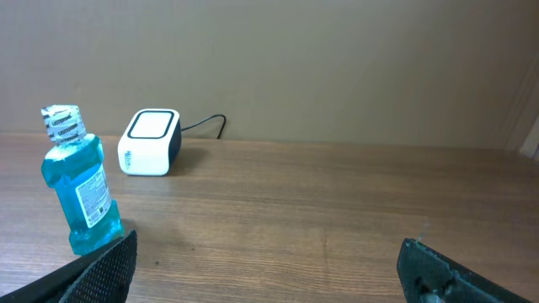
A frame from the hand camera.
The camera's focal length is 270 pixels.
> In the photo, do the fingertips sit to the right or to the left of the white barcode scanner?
right
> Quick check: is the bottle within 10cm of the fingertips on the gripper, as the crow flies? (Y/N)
N
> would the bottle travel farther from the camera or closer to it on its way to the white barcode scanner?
farther
